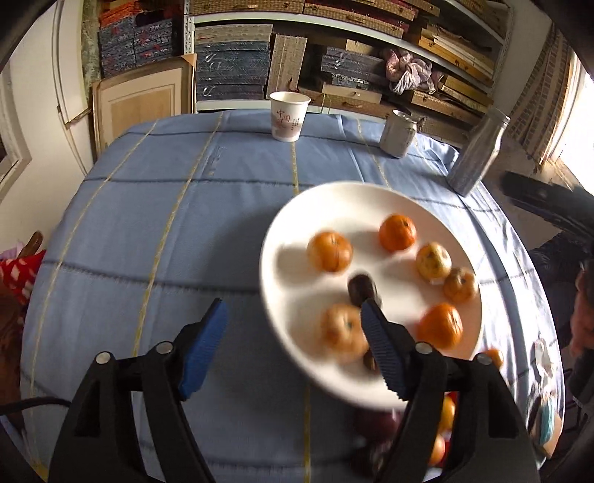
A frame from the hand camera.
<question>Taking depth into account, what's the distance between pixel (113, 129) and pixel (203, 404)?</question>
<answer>roughly 139.2 centimeters</answer>
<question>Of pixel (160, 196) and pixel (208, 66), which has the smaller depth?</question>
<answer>pixel (160, 196)</answer>
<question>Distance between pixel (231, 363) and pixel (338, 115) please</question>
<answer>roughly 53.1 centimeters</answer>
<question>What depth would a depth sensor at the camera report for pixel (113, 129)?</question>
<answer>roughly 84.6 centimeters</answer>
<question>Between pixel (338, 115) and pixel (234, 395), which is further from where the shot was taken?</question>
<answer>pixel (338, 115)</answer>
